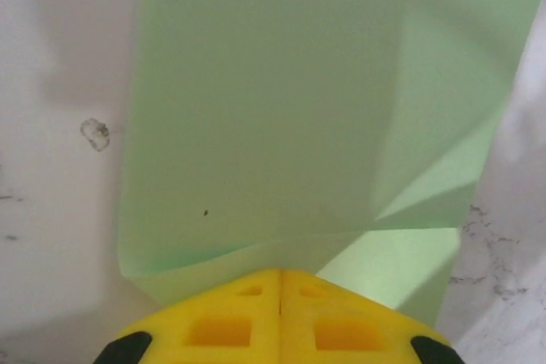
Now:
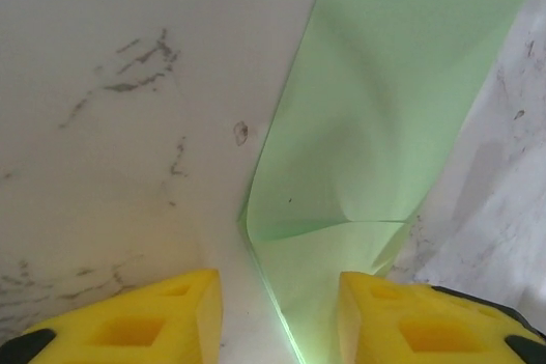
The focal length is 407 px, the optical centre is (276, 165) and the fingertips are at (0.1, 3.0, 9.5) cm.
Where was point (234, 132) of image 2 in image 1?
[83, 134]
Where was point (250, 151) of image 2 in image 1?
[120, 156]
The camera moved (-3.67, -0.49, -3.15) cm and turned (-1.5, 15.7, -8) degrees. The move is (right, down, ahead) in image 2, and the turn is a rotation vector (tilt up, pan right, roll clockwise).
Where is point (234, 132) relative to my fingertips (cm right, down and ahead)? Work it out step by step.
Match in image 1: (83, 134)
Lens distortion: small
Corrected for the turn = (83, 134) rotated by (1.5, -15.7, 8) degrees = (-70, 75)
Parallax in x = -70 - 234 = -304 px
Pixels from centre = -70 - 276 = -346 px
Depth = (focal length * move right - pixels from centre * move ahead) / parallax = (407 * (-3.67) - (-346) * (-3.15)) / (-304) = (-1493.69 - 1089.9) / (-304) = -2583.59 / (-304) = 8.5 cm
Right of the camera = (x - centre x) * depth / focal length = (234 - 276) * 8.5 / 407 = -0.9 cm
Down from the camera = (y - centre y) * depth / focal length = (132 - 165) * 8.5 / 407 = -0.7 cm
Offset = (right, down, depth) - fingertips = (-0.9, -0.7, 8.5) - (0.1, 3.0, 9.5) = (-1.0, -3.7, -1.0) cm
Between the fingers? no
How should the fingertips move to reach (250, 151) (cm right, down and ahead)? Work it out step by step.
Match in image 1: (120, 156)
Lens distortion: small
Corrected for the turn = (120, 156) rotated by (1.5, -15.7, 8) degrees = (-23, 109)
Parallax in x = -23 - 250 = -273 px
Pixels from centre = -23 - 276 = -299 px
Depth = (focal length * move right - pixels from centre * move ahead) / parallax = (407 * (-3.67) - (-299) * (-3.15)) / (-273) = (-1493.69 - 941.85) / (-273) = -2435.54 / (-273) = 8.9 cm
Right of the camera = (x - centre x) * depth / focal length = (250 - 276) * 8.9 / 407 = -0.6 cm
Down from the camera = (y - centre y) * depth / focal length = (151 - 165) * 8.9 / 407 = -0.3 cm
Offset = (right, down, depth) - fingertips = (-0.6, -0.3, 8.9) - (0.1, 3.0, 9.5) = (-0.7, -3.3, -0.6) cm
Between the fingers? no
